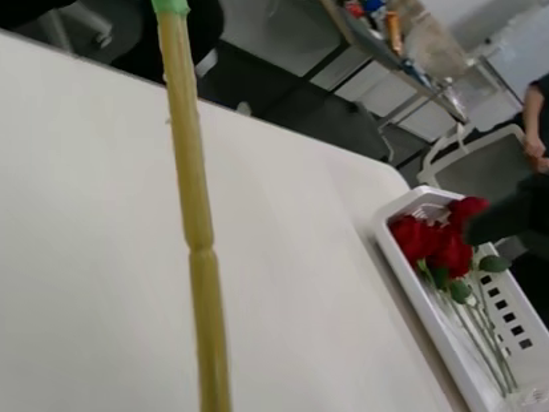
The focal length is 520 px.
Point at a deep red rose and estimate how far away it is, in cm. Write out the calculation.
Pixel: (415, 238)
Opposite edges: (407, 216), (431, 254)
Size in the image = sqrt((431 - 407)^2 + (254 - 216)^2) = 45 px
Real size ≈ 7.1 cm
Distance = focal length * real size / size in the image = 520 * 7.1 / 45 = 82.0 cm
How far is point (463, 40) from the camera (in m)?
3.61
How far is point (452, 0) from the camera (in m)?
3.20
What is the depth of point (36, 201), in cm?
41.1
